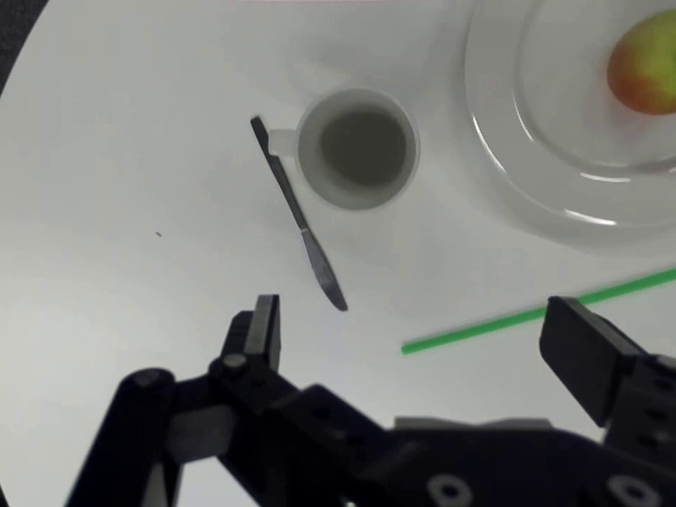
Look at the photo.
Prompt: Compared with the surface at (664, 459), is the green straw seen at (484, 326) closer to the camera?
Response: No

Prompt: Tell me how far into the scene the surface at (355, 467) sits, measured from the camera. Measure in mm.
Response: Around 77 mm

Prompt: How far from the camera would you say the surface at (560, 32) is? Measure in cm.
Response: Around 38.6 cm

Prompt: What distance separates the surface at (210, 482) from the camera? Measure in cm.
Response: Around 54.9 cm

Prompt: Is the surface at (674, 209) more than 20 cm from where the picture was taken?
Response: Yes

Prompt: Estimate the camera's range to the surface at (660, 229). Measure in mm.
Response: Around 415 mm

